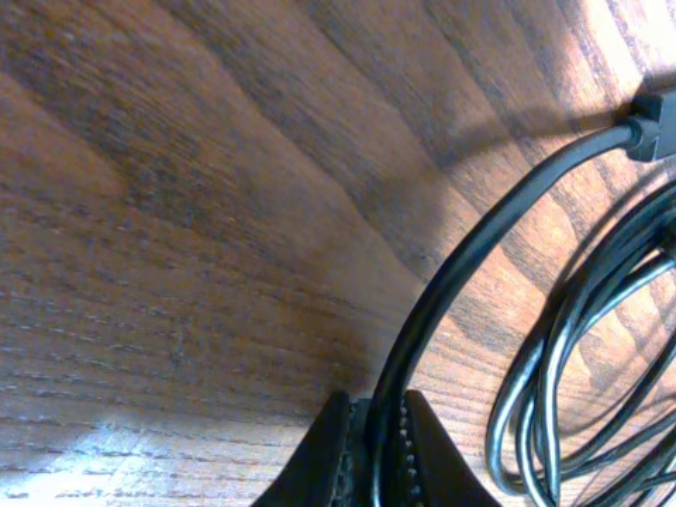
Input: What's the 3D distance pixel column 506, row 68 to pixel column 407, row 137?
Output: 22 mm.
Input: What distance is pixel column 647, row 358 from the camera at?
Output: 175 mm.
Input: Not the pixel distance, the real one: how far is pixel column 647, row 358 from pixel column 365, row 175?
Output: 168 mm.
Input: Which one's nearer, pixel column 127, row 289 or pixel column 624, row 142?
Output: Pixel column 127, row 289.
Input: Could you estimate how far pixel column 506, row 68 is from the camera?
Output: 75 mm.
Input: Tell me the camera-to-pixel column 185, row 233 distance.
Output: 64 mm.
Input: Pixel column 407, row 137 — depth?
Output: 73 mm.
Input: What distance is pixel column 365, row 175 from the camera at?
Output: 72 mm.
